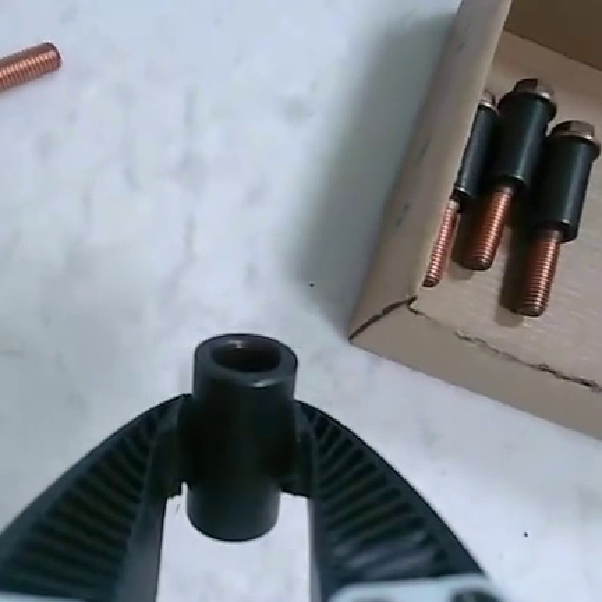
Q: Please check if the black sleeve's width goes beyond 40 millimetres.
A: No
Q: how long the black sleeve in real life
Tell me briefly.
A: Roughly 42 millimetres at its longest.
Q: The cardboard box is how far from the camera? Answer in a sentence.
A: Its depth is about 182 millimetres.
Q: If I'm looking through this camera, how far away is the black sleeve? Answer in a sentence.
A: It's 119 millimetres away.
